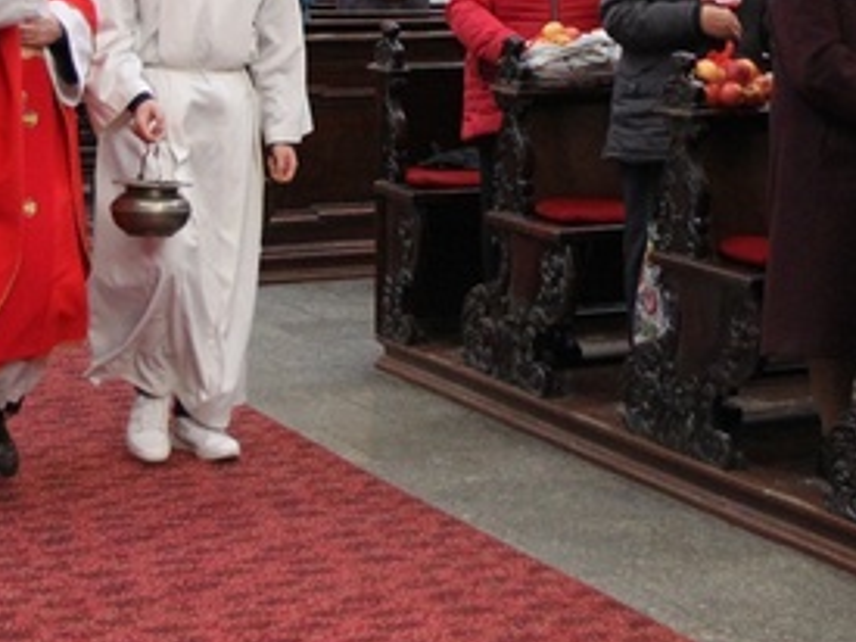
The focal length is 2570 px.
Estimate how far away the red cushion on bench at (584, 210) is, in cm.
726.2
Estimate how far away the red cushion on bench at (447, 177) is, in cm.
806.2
